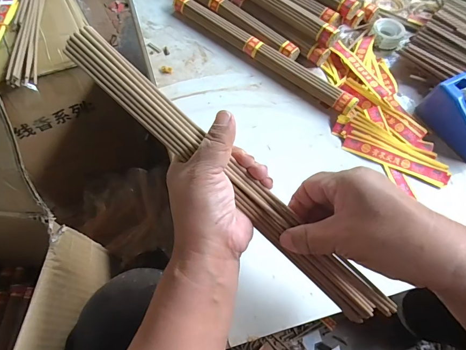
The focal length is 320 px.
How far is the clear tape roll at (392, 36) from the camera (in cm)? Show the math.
Edges: (373, 34), (412, 34)
Actual size: about 5.9 cm
Size in pixels = 412 - 373 = 39 px
Distance = focal length * actual size / size in pixels = 320 * 5.9 / 39 = 48.4 cm
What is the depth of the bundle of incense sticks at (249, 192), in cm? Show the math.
Edges: (70, 35), (372, 311)
Actual size: about 31.8 cm
Size in pixels = sqrt((372 - 70)^2 + (311 - 35)^2) = 409 px
Distance = focal length * actual size / size in pixels = 320 * 31.8 / 409 = 24.9 cm
